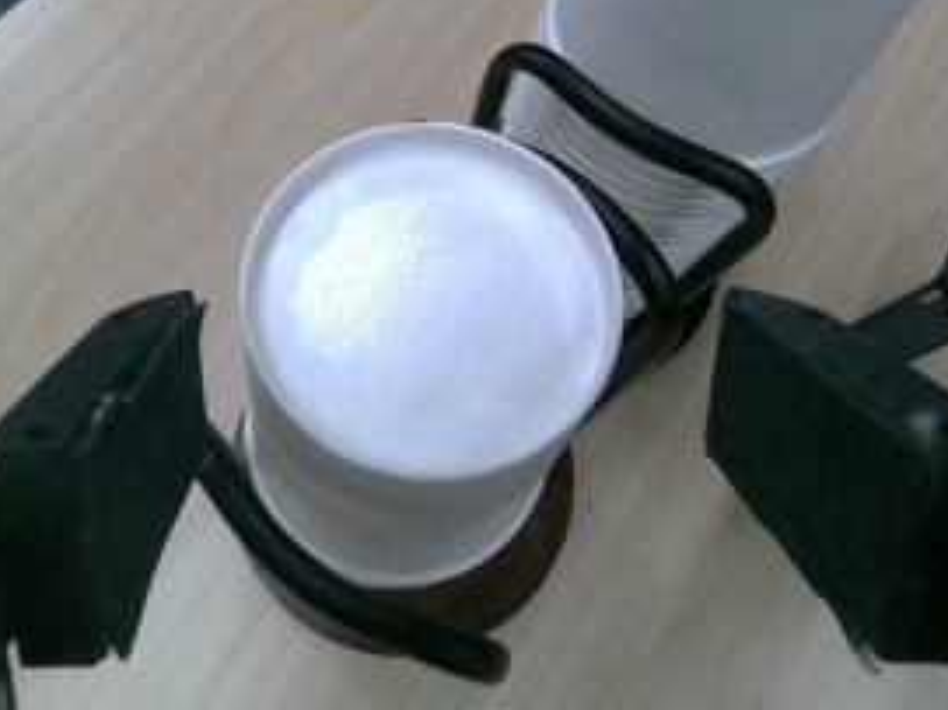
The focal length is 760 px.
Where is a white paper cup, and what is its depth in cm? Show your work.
Pixel: (432, 285)
Opposite edges: (250, 355), (613, 355)
Apparent span = 613 - 250 = 363 px
Actual span ~ 5.3 cm
Depth = focal length * actual span / apparent span = 760 * 5.3 / 363 = 11.1 cm
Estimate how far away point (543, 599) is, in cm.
23.6
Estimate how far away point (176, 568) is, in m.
0.233
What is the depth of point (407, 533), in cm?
12.6
